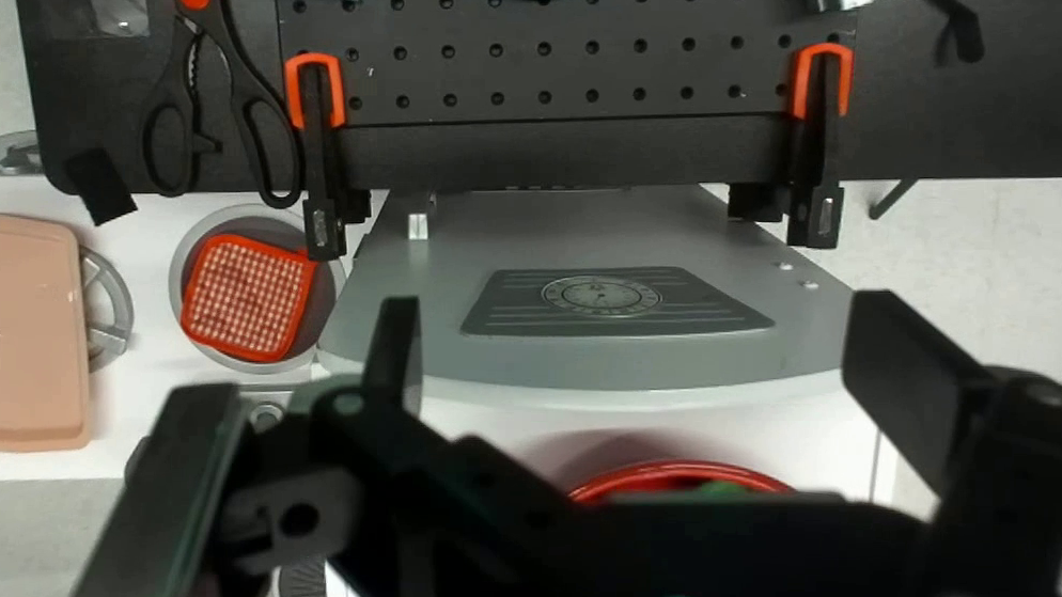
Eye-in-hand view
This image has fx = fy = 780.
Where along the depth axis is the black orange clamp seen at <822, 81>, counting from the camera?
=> 16.0 inches
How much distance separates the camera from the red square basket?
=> 29.0 inches
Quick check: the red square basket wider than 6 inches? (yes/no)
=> No
